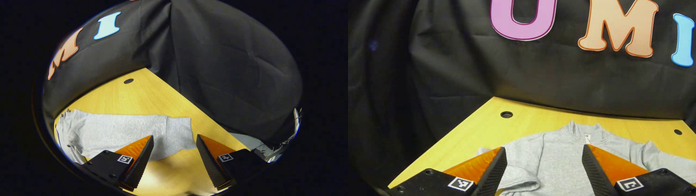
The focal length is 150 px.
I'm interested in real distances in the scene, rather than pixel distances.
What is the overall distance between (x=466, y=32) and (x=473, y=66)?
180 millimetres

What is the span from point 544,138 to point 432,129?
681 millimetres

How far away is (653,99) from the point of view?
45.8cm

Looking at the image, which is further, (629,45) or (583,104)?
(583,104)

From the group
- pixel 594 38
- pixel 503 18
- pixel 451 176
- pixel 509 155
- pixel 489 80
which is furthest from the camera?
pixel 489 80

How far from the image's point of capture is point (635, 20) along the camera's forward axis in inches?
14.21

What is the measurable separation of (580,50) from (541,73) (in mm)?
183

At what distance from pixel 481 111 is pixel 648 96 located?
716 mm

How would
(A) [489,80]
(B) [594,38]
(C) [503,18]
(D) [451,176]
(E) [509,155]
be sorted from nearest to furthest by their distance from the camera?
1. (D) [451,176]
2. (E) [509,155]
3. (B) [594,38]
4. (C) [503,18]
5. (A) [489,80]

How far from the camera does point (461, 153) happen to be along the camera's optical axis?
39.5 centimetres

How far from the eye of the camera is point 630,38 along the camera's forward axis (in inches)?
15.81

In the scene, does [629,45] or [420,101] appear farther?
[420,101]

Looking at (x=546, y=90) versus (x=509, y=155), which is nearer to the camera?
(x=509, y=155)

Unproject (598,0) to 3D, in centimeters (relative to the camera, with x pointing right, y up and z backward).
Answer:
(26.1, 39.6, -37.9)

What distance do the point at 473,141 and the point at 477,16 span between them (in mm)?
562

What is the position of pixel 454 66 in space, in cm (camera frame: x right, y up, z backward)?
(-32.2, 15.7, -64.3)

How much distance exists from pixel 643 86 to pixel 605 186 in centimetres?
59.4

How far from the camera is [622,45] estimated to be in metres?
0.427

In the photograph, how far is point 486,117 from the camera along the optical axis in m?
0.574

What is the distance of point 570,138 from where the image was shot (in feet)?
1.483

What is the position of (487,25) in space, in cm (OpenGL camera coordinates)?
(-15.7, 33.8, -55.1)

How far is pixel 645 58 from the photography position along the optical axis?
1.351 feet

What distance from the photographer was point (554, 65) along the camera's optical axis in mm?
544
